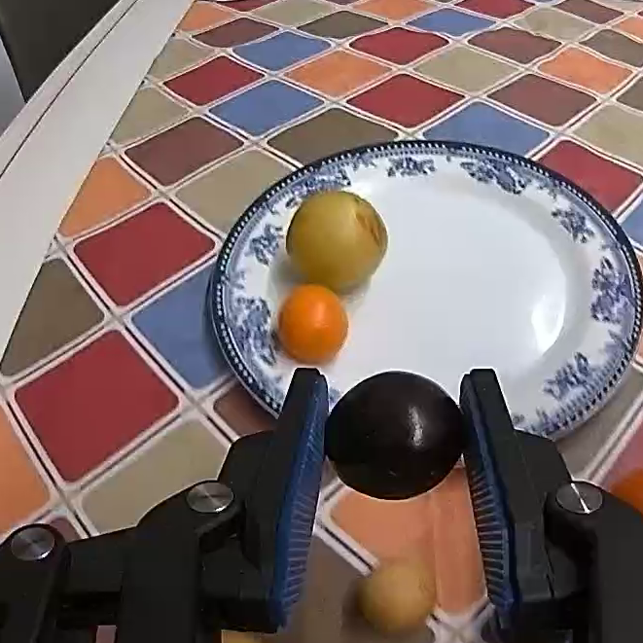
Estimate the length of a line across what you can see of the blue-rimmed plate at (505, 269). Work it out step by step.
Real size: about 21.6 cm
Edges: (216, 264), (642, 300)
Apparent size = sqrt((642 - 216)^2 + (300 - 264)^2) = 428 px
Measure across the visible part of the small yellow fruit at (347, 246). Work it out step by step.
Real size: about 4.6 cm
Edges: (292, 218), (379, 262)
Apparent size = sqrt((379 - 292)^2 + (262 - 218)^2) = 97 px
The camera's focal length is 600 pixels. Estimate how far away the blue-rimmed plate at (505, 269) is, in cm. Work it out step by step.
Depth = focal length * real size / apparent size = 600 * 21.6 / 428 = 30.3 cm
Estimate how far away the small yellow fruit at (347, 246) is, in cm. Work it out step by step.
Depth = focal length * real size / apparent size = 600 * 4.6 / 97 = 28.5 cm
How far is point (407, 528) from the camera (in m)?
0.210
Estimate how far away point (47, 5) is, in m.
0.704
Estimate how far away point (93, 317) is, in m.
0.287
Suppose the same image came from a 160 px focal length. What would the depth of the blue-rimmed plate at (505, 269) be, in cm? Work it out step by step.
Depth = focal length * real size / apparent size = 160 * 21.6 / 428 = 8.1 cm
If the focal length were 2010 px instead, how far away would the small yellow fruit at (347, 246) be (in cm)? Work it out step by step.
Depth = focal length * real size / apparent size = 2010 * 4.6 / 97 = 95.3 cm
